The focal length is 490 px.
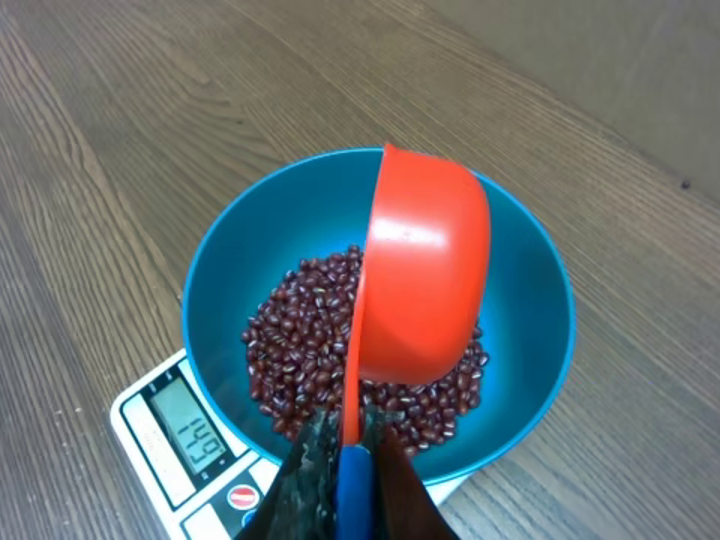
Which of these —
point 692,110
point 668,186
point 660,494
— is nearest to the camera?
point 660,494

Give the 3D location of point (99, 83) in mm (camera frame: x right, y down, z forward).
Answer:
(-243, -174, 451)

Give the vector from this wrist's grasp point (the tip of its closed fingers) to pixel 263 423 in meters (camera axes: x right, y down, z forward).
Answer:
(-0.042, 0.032, 0.116)

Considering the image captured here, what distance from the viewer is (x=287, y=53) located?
481 millimetres

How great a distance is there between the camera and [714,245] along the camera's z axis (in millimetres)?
355

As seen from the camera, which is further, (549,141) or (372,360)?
(549,141)

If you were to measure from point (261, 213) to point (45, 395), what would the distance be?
0.175 meters

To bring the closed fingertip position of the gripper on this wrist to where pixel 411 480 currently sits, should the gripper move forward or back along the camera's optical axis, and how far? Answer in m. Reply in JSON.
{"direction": "back", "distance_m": 0.027}

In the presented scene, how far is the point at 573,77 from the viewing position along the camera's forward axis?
42.8 cm

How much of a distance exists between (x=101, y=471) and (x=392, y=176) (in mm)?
246

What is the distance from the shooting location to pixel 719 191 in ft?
1.223

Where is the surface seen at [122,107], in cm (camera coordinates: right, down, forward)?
(-21.2, -14.5, 43.2)

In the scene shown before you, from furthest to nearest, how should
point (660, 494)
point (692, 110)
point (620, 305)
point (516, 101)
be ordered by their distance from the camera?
point (516, 101) → point (692, 110) → point (620, 305) → point (660, 494)

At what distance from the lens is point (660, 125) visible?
385mm

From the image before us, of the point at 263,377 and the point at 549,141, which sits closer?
the point at 263,377

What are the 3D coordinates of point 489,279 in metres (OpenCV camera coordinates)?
(0.072, 0.005, 0.269)

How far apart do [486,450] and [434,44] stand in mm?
430

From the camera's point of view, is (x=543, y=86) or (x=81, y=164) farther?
(x=543, y=86)

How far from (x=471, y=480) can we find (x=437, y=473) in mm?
88

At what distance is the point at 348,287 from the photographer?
26.7 cm

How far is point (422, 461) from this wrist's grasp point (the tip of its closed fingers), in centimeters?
13.9

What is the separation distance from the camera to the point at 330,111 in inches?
17.01

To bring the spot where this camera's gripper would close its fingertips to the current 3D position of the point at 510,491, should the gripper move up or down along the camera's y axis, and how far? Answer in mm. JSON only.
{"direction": "down", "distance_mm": 85}

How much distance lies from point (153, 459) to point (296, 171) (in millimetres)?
168

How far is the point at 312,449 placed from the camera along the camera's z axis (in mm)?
78

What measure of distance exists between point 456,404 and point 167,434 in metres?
0.154

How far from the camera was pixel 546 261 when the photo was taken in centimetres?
22.3
